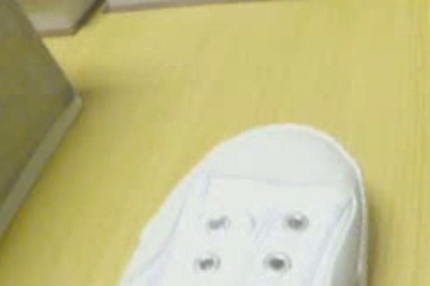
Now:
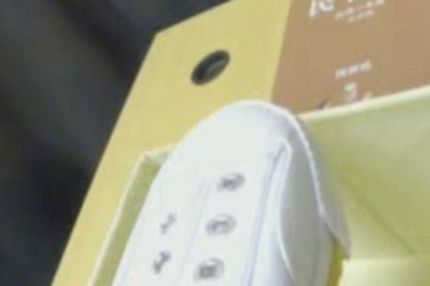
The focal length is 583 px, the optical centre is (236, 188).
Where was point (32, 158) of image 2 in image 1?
out of view
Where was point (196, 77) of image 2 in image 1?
out of view
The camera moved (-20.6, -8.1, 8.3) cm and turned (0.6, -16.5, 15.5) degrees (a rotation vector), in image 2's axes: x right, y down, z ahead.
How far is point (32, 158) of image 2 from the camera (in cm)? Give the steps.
In image 1: out of view, so can't triangulate
Estimated depth ~ 85.3 cm
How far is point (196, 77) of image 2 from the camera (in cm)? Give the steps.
In image 1: out of view, so can't triangulate
Estimated depth ~ 69.2 cm
